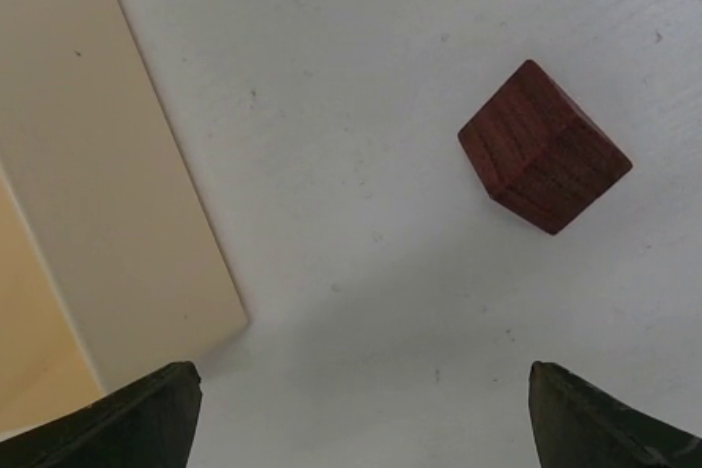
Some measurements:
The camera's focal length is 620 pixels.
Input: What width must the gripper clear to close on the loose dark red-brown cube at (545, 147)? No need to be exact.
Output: Just about 4 cm.
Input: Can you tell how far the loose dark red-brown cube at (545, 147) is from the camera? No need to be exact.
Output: I'd say 16 cm.
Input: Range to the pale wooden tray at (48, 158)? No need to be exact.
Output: Approximately 16 cm.
